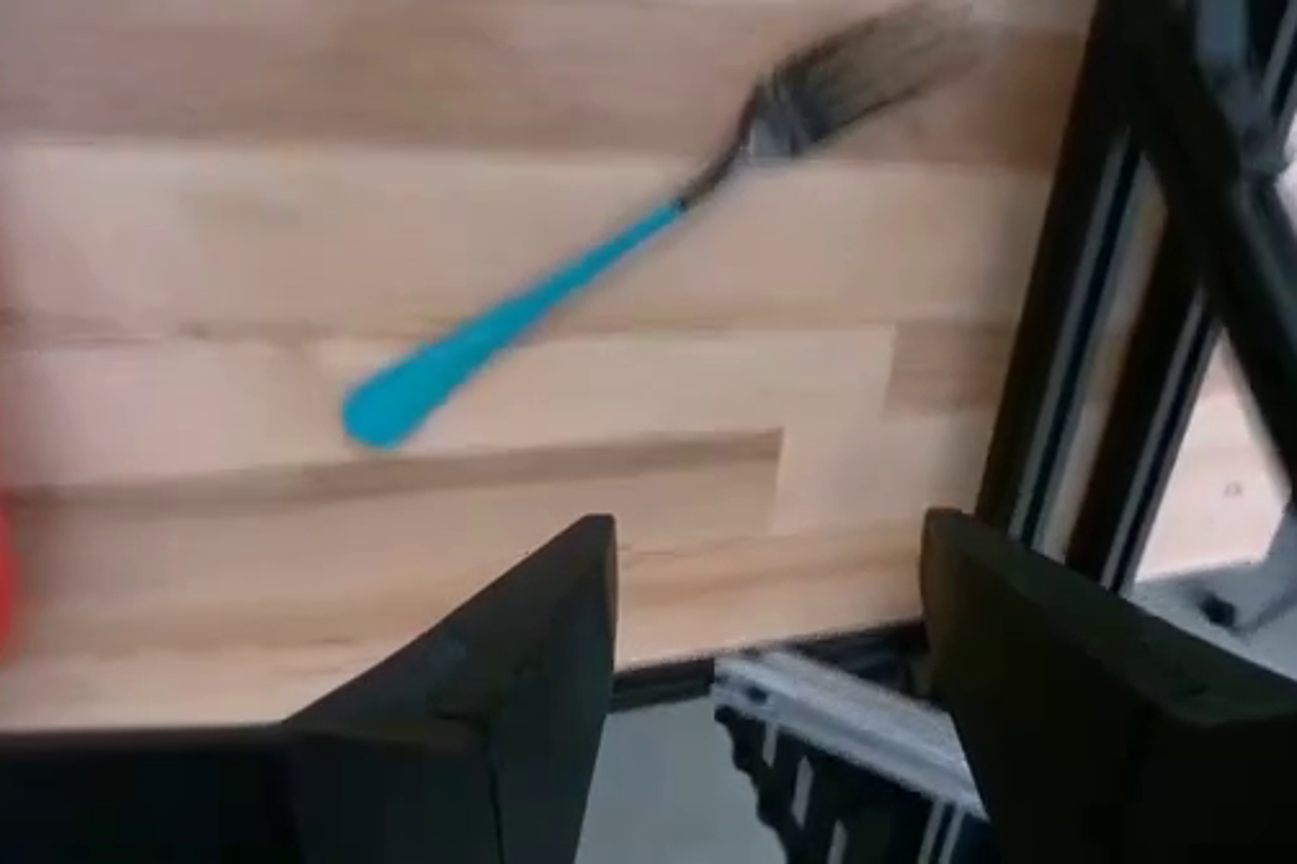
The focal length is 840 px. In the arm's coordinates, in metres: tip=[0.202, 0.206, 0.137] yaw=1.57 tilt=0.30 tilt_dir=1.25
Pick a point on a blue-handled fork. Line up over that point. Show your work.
Blue-handled fork: pixel (620, 251)
Where the gripper would land: (576, 240)
Offset right in the image ≈ 0.013 m
Offset up in the image ≈ -0.004 m
Image right, in the arm's axes = (cos(yaw), sin(yaw)) = (cos(1.57), sin(1.57)) = (0.001, 1.000)
Image up, in the arm's axes = (-sin(yaw), cos(yaw)) = (-1.000, 0.001)
Move = offset right * image right + offset up * image up = 0.013 * (0.001, 1.000) + (-0.004) * (-1.000, 0.001) = (0.004, 0.013) m
Target = tip + move = (0.202, 0.206) + (0.004, 0.013) = (0.206, 0.219) m
Length of the move = sqrt(0.004^2 + 0.013^2) = 0.014 m
Lined up already (within 0.02 m)? 0.014 < 0.02, so yes
